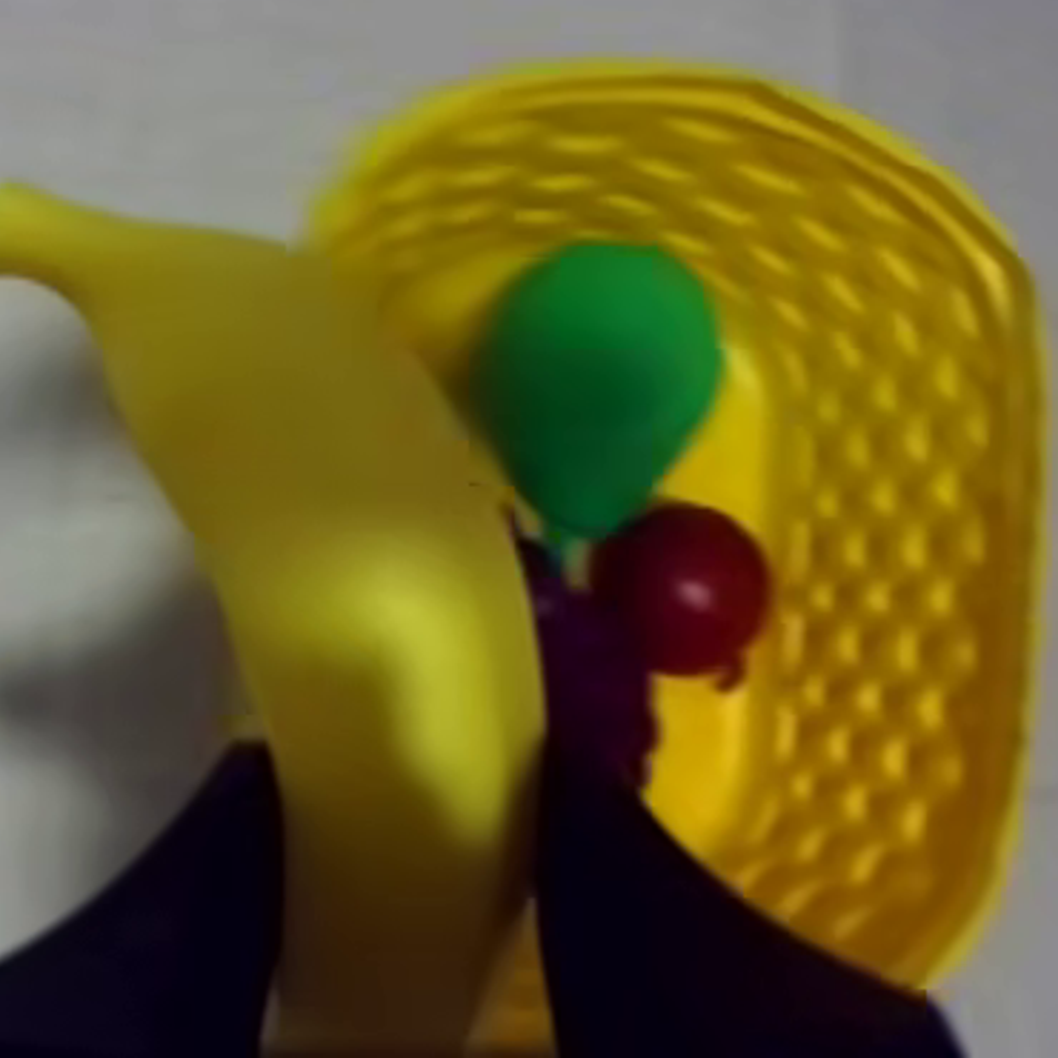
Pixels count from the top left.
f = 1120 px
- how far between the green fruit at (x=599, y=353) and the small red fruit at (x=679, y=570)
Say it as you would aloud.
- sixty-one millimetres
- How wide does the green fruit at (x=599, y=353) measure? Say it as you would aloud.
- fifty-seven millimetres
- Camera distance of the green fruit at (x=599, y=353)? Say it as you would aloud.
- two hundred sixty-one millimetres
